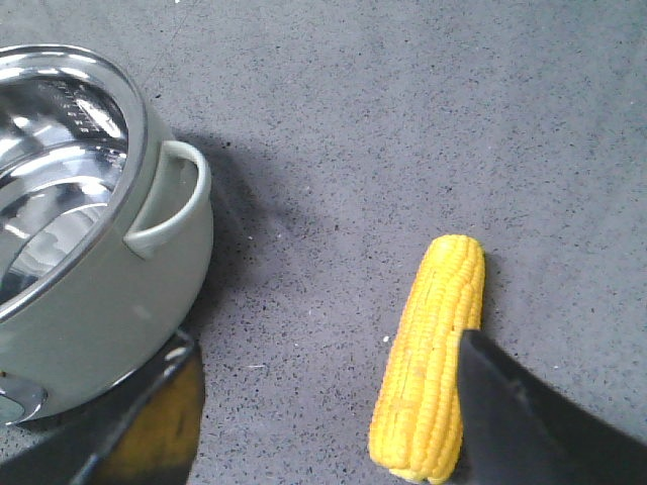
Q: Which way is the bright yellow corn cob from the fingertips, left or right, and how far?
A: 5.0 centimeters right
Q: Which way is the pot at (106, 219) from the fingertips, left or right, and how far?
A: 11.7 centimeters left
Q: how about the bright yellow corn cob, up or down from the gripper's centerline in the gripper cam?
A: down
Q: how far forward along the tool axis is the bright yellow corn cob relative to the finger tips
A: approx. 11.9 centimeters
Q: How far is the pot beyond where the jaws currently end, along the gripper axis?
A: approx. 15.6 centimeters
